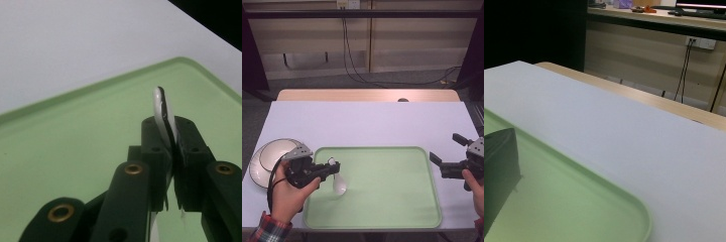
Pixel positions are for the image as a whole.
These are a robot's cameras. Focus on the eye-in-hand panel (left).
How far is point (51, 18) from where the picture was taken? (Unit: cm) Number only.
36.2

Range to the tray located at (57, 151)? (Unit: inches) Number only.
8.1

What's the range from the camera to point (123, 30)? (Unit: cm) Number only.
40.2

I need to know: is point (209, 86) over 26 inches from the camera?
No.

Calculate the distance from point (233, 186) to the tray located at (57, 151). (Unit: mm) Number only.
172

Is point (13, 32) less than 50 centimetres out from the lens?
Yes.

